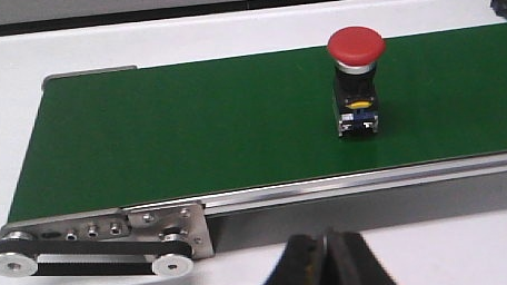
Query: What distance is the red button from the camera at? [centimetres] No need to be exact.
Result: 35
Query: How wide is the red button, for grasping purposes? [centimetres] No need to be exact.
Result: 4
